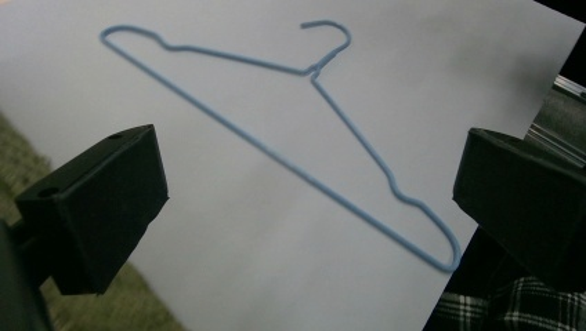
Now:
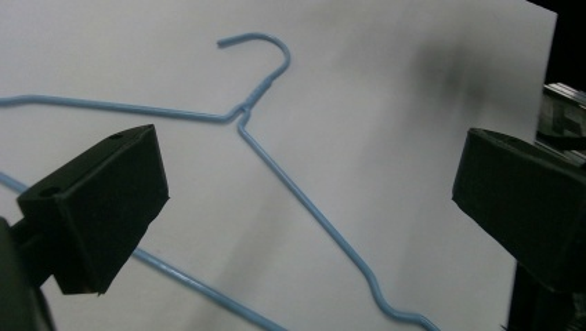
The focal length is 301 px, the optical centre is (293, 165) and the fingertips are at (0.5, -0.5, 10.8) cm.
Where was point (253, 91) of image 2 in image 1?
[323, 57]
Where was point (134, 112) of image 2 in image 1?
[246, 61]
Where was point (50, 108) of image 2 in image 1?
[198, 54]
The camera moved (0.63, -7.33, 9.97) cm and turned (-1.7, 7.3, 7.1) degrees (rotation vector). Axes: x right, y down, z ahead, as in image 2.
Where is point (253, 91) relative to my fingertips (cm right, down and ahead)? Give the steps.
Match in image 1: (323, 57)
Lens distortion: small
Without the rotation = (323, 57) rotated by (1.7, -7.3, -7.1) degrees = (271, 46)
Parallax in y = 46 - 91 = -45 px
Pixels from centre = 46 - 165 = -119 px
Depth = (focal length · move down - pixels from centre · move ahead) / parallax = (301 · (-7.33) - (-119) · 9.97) / (-45) = (-2206.33 - (-1186.43)) / (-45) = -1019.9 / (-45) = 22.7 cm
Right of the camera = (x - centre x) · depth / focal length = (253 - 293) · 22.7 / 301 = -3.0 cm
Down from the camera = (y - centre y) · depth / focal length = (91 - 165) · 22.7 / 301 = -5.6 cm
Offset = (right, down, depth) - fingertips = (-3.0, -5.6, 22.7) - (0.5, -0.5, 10.8) = (-3.5, -5.1, 11.9) cm
Would closing now pinch that exact spot? no
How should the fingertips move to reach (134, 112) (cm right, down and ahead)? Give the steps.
Match in image 1: (246, 61)
Lens distortion: small
Without the rotation = (246, 61) rotated by (1.7, -7.3, -7.1) degrees = (191, 57)
Parallax in x = 191 - 134 = 57 px
Pixels from centre = 191 - 293 = -102 px
Depth = (focal length · move right - pixels from centre · move ahead) / parallax = (301 · 0.63 - (-102) · 9.97) / 57 = (189.63 - (-1016.94)) / 57 = 1206.57 / 57 = 21.2 cm
Right of the camera = (x - centre x) · depth / focal length = (134 - 293) · 21.2 / 301 = -11.2 cm
Down from the camera = (y - centre y) · depth / focal length = (112 - 165) · 21.2 / 301 = -3.7 cm
Offset = (right, down, depth) - fingertips = (-11.2, -3.7, 21.2) - (0.5, -0.5, 10.8) = (-11.7, -3.2, 10.4) cm
Would closing now pinch that exact spot? no
